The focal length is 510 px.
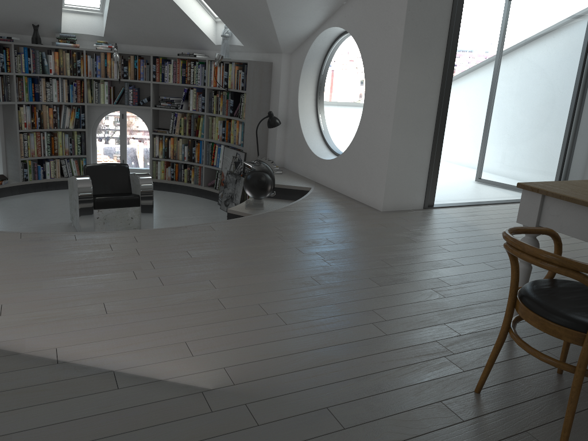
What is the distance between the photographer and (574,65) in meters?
24.1

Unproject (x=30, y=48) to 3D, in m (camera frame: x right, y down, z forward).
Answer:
(-3.58, -2.13, 6.91)

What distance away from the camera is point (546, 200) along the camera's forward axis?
2448 millimetres

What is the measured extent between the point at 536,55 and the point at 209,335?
26640 millimetres

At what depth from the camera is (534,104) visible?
82.4 ft

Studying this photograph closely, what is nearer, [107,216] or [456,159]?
[107,216]

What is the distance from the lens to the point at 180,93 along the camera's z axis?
310 inches

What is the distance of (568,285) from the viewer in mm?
2076

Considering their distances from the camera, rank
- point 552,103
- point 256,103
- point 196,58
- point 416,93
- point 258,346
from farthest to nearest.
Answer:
point 552,103
point 196,58
point 256,103
point 416,93
point 258,346

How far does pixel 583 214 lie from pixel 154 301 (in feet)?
7.07

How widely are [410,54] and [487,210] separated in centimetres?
187

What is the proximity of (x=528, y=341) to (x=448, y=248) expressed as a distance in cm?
143

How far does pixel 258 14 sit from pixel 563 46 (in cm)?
2338

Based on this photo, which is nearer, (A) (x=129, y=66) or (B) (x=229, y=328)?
(B) (x=229, y=328)

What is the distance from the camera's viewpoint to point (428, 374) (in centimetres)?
225

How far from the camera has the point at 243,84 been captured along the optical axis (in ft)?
22.4

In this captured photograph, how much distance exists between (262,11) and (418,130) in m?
2.15

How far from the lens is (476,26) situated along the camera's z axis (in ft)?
61.7

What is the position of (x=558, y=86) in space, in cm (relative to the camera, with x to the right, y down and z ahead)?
(1276, -570, 2455)

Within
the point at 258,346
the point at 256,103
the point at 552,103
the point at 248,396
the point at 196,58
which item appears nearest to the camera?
the point at 248,396

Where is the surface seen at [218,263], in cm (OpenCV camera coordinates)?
(-49, 38, 333)

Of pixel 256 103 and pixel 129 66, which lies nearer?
pixel 256 103

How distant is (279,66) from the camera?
6577mm
